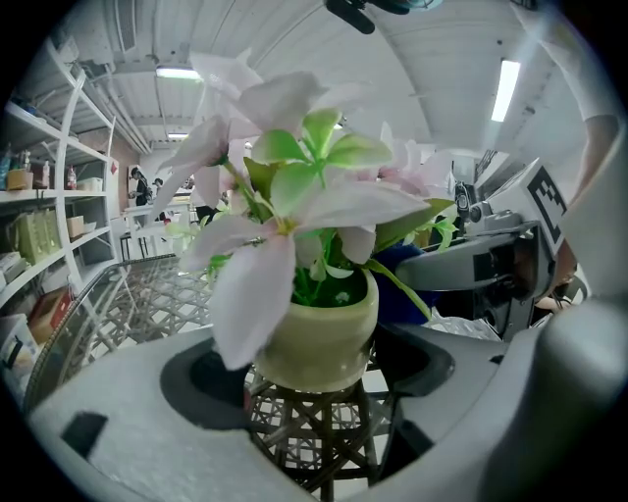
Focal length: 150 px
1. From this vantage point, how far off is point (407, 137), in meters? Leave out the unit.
2.883
